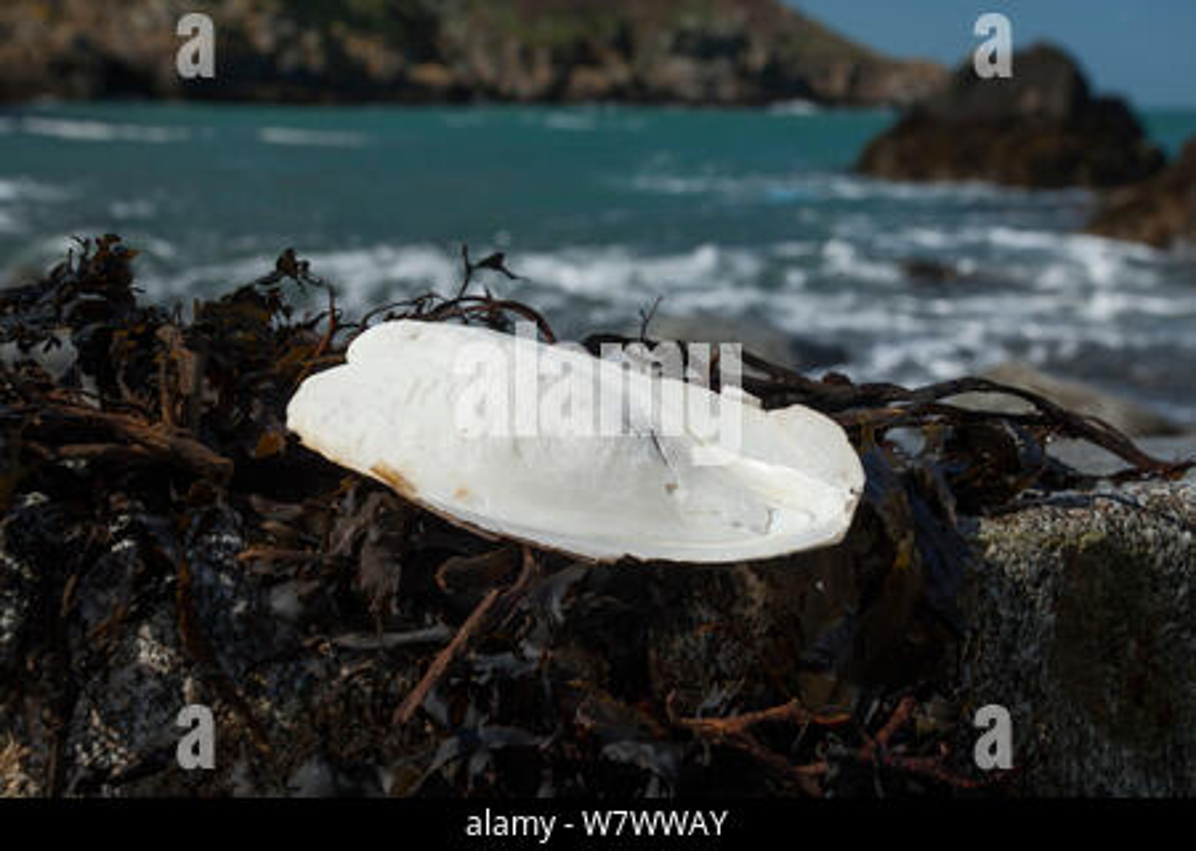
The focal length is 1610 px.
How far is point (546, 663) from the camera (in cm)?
45.3
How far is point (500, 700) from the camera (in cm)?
45.3
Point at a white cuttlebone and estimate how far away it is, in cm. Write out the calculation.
Location: (570, 464)
Edges: (293, 400), (851, 511)
Size in pixels = √((851 - 293)² + (511 - 400)²) = 569 px
Real size ≈ 16.0 cm
Depth = focal length · real size / size in pixels = 1610 · 16.0 / 569 = 45.3 cm
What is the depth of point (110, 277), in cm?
46.5
